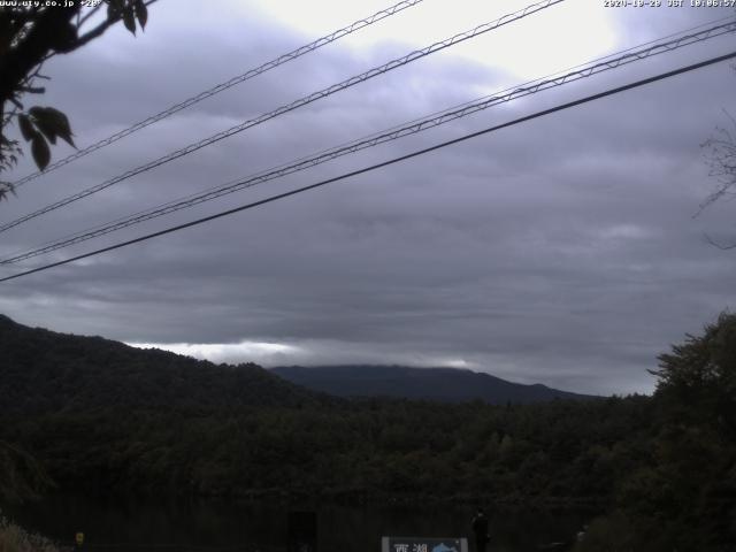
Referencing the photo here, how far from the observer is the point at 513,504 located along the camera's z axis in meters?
70.3

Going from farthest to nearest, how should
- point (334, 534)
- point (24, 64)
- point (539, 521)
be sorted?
point (539, 521)
point (334, 534)
point (24, 64)

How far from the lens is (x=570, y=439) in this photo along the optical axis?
72.8 m

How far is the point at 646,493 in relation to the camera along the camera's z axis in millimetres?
22953

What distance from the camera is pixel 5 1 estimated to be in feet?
12.1

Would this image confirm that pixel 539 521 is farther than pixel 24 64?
Yes

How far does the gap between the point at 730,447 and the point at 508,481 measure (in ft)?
173

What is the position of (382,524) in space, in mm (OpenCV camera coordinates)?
(804, 13926, 52625)

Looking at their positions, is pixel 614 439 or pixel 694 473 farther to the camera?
pixel 614 439

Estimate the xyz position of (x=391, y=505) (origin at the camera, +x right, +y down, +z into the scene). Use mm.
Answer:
(1870, 18197, 74625)

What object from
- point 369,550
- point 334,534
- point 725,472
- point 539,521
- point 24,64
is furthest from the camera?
point 539,521

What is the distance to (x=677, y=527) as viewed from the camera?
21.6 meters

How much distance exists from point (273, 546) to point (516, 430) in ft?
161

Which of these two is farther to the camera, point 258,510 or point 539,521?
point 258,510

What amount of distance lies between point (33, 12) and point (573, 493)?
6951 cm

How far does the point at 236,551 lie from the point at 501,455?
4993cm

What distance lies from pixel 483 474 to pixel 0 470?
69.3 m

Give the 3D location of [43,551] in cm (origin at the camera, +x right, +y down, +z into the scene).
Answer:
(-495, 420, 1434)

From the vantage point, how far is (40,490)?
10.3 metres

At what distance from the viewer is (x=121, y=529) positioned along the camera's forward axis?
44969mm

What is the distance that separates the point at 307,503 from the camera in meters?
76.5

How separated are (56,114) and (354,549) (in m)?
33.8

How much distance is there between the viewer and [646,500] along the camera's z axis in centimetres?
2295
